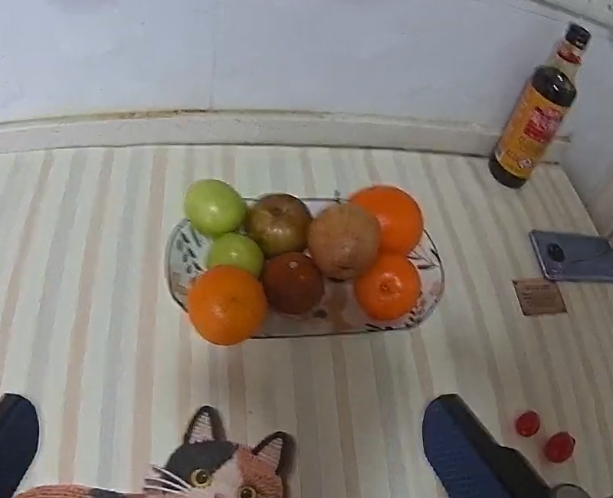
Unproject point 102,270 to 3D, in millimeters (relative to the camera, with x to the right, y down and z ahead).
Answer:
(-199, 20, 430)

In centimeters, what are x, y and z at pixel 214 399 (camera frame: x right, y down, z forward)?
(-7.5, 12.8, 38.0)

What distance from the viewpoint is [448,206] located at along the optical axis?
56.6cm

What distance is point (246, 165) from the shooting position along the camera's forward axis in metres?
0.544

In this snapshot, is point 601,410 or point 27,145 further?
point 27,145

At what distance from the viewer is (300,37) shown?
0.467 m

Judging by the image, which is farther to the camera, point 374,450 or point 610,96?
point 610,96

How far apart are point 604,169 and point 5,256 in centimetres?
82.3

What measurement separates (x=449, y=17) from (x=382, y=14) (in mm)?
79

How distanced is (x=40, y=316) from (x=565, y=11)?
67.3 cm

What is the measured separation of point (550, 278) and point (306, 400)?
345 mm

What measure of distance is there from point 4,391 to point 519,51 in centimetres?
67.2

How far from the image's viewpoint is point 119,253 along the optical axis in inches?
17.47

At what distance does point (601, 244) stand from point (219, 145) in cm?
54.2

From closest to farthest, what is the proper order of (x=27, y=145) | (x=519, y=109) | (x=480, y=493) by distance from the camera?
1. (x=480, y=493)
2. (x=27, y=145)
3. (x=519, y=109)

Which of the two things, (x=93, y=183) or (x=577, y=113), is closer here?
(x=93, y=183)

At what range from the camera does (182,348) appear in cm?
40.0

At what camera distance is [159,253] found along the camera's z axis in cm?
45.4

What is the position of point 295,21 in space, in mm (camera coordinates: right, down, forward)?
(-5, -236, 450)

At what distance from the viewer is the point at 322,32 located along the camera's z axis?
46.6 cm

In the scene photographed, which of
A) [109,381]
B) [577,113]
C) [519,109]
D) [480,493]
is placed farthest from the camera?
[577,113]

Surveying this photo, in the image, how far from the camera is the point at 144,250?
0.452 meters

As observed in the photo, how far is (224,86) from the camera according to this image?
50.4 cm
